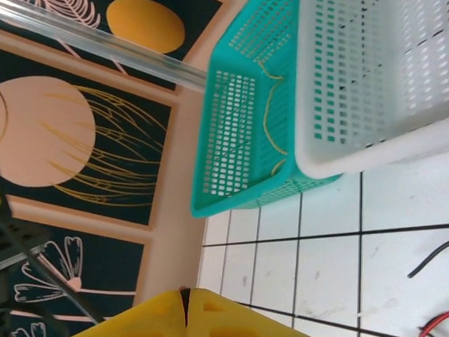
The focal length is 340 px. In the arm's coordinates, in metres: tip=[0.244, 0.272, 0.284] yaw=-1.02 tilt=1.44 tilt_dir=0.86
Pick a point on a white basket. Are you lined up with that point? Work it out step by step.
White basket: at (376, 61)
Spot straight below the gripper: right of the image
Offset right in the image ~ 0.012 m, ignoring height (the point only appears left of the landing spot because of the viewpoint)
Offset up in the image ~ 0.323 m
Image right, in the arm's axes = (cos(yaw), sin(yaw)) = (cos(-1.02), sin(-1.02)) = (0.523, -0.852)
Image up, in the arm's axes = (-sin(yaw), cos(yaw)) = (0.852, 0.523)
Move = offset right * image right + offset up * image up = 0.012 * (0.523, -0.852) + 0.323 * (0.852, 0.523) = (0.281, 0.159) m
Goal = tip + move = (0.244, 0.272) + (0.281, 0.159) = (0.525, 0.431) m
Length of the move = sqrt(0.281**2 + 0.159**2) = 0.323 m
Lined up (within 0.02 m)? 0.323 >= 0.02, so no
